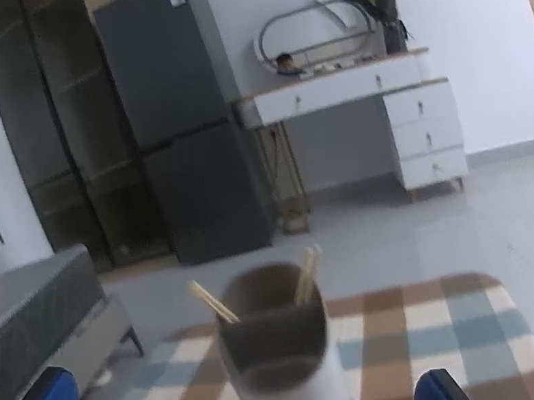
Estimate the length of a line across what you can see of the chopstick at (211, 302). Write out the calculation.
Actual size ≈ 6.1 cm
Edge pixels: (189, 284), (235, 322)
Size in pixels = √((235 - 189)² + (322 - 284)²) = 60 px
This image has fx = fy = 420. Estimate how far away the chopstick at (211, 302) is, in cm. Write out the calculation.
Depth = focal length × actual size / size in pixels = 420 × 6.1 / 60 = 42.7 cm
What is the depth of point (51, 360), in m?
1.015
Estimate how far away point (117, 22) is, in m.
1.719
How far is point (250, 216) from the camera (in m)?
2.024
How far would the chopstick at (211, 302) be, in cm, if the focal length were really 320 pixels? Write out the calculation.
Depth = focal length × actual size / size in pixels = 320 × 6.1 / 60 = 32.5 cm
